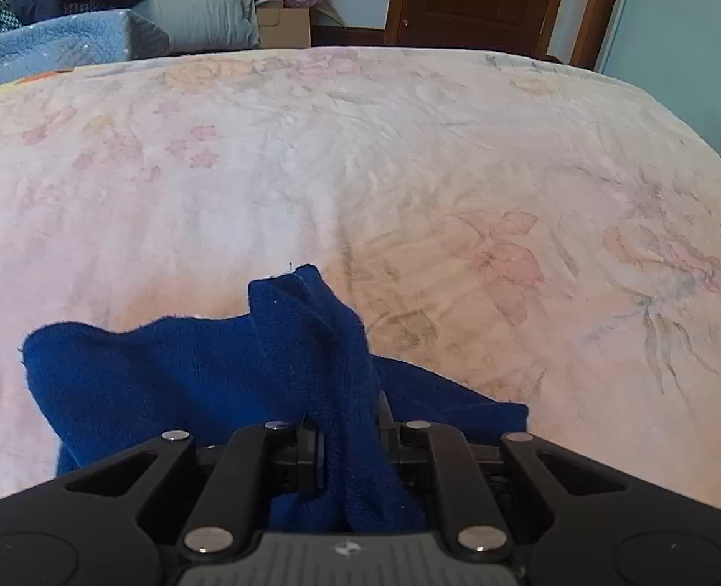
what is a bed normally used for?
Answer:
it's normally used for sleeping or resting on.
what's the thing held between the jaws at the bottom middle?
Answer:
it's a piece of dark blue cloth.
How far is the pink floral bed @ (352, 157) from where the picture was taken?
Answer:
35.6 cm.
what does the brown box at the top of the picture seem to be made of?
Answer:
it seems to be made of cardboard.
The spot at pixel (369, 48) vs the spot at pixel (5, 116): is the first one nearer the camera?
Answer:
No.
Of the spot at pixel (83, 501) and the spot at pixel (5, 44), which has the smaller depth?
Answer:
The spot at pixel (83, 501).
